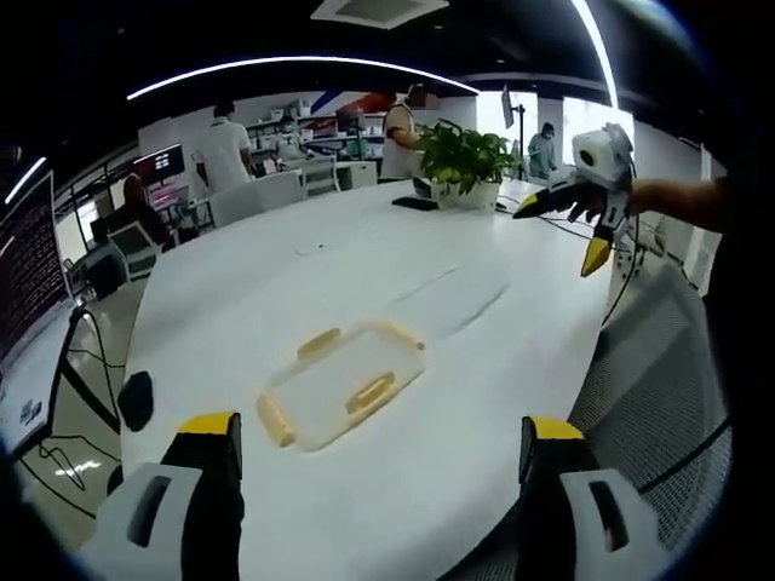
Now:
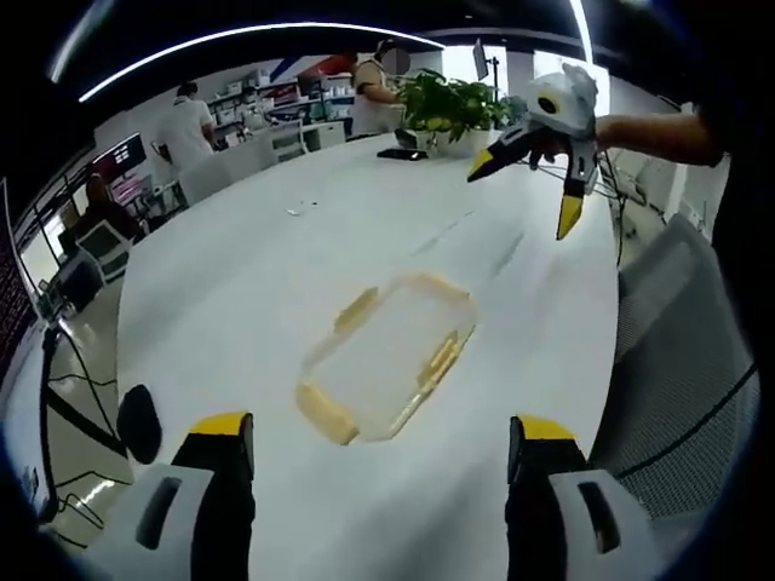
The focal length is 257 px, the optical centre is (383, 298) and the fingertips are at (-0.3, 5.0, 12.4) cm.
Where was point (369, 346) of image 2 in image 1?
[323, 376]
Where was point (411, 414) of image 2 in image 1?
[340, 434]
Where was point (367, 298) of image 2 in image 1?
[329, 337]
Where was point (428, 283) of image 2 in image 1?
[389, 331]
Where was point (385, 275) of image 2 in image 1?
[355, 318]
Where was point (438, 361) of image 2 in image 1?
[368, 395]
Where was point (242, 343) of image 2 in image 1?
[230, 356]
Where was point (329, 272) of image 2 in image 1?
[312, 311]
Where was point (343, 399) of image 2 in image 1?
[291, 413]
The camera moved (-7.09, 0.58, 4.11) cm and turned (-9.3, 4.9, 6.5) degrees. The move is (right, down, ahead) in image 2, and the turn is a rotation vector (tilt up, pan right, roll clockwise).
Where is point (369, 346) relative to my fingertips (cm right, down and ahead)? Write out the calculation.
Same point in image 1: (323, 376)
Lens distortion: small
Corrected for the turn = (323, 376) rotated by (9.3, -4.9, -6.5) degrees = (309, 341)
Shift in x = 309 - 369 = -60 px
Pixels from centre = 309 - 383 = -74 px
Depth = (focal length · move right - pixels from centre · move ahead) / shift = (257 · (-7.09) - (-74) · 4.11) / (-60) = (-1822.13 - (-304.14)) / (-60) = -1517.99 / (-60) = 25.3 cm
Right of the camera = (x - centre x) · depth / focal length = (369 - 383) · 25.3 / 257 = -1.4 cm
Down from the camera = (y - centre y) · depth / focal length = (346 - 298) · 25.3 / 257 = 4.7 cm
Offset = (right, down, depth) - fingertips = (-1.4, 4.7, 25.3) - (-0.3, 5.0, 12.4) = (-1.1, -0.3, 12.9) cm
Between the fingers? no
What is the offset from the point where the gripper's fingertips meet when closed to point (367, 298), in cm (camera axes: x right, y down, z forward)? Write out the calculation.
Same point in image 1: (329, 337)
Lens distortion: small
Corrected for the turn = (329, 337) rotated by (9.3, -4.9, -6.5) degrees = (309, 303)
Shift in x = 309 - 367 = -58 px
Pixels from centre = 309 - 383 = -74 px
Depth = (focal length · move right - pixels from centre · move ahead) / shift = (257 · (-7.09) - (-74) · 4.11) / (-58) = (-1822.13 - (-304.14)) / (-58) = -1517.99 / (-58) = 26.2 cm
Right of the camera = (x - centre x) · depth / focal length = (367 - 383) · 26.2 / 257 = -1.6 cm
Down from the camera = (y - centre y) · depth / focal length = (298 - 298) · 26.2 / 257 = 0.0 cm
Offset = (right, down, depth) - fingertips = (-1.6, 0.0, 26.2) - (-0.3, 5.0, 12.4) = (-1.3, -5.0, 13.8) cm
Between the fingers? no
